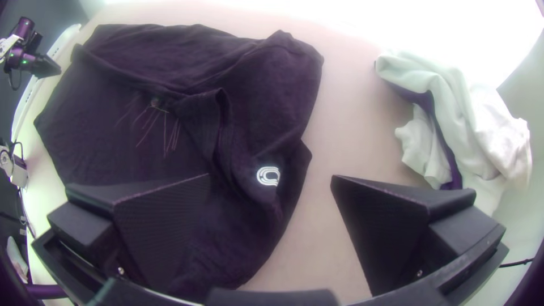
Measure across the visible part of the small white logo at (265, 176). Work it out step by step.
Actual size ≈ 2.2 cm
Opposite edges: (256, 176), (280, 176)
Size in the image = 280 - 256 = 24 px
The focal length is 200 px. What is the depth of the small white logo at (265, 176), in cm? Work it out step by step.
Depth = focal length * actual size / size in the image = 200 * 2.2 / 24 = 18.3 cm
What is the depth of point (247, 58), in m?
0.221
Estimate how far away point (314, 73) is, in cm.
24.1
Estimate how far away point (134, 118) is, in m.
0.230
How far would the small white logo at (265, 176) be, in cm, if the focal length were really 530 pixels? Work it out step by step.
Depth = focal length * actual size / size in the image = 530 * 2.2 / 24 = 48.6 cm
